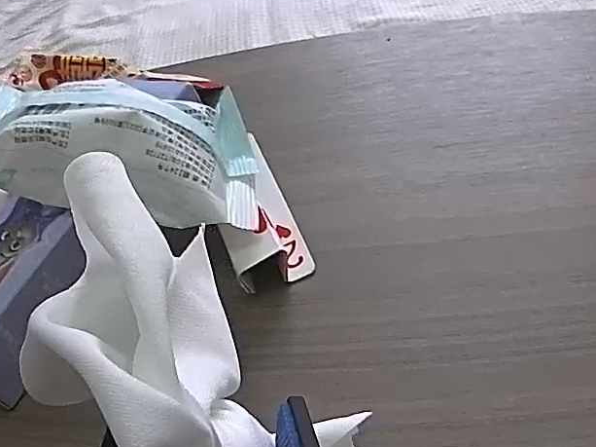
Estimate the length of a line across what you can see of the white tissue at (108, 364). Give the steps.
Real size ≈ 4.4 cm
Endpoints: (29, 392), (227, 324)
Apparent size = √((227 − 29)² + (392 − 324)²) = 209 px
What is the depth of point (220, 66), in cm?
31.0
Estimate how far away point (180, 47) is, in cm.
54.2
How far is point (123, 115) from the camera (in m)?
0.20
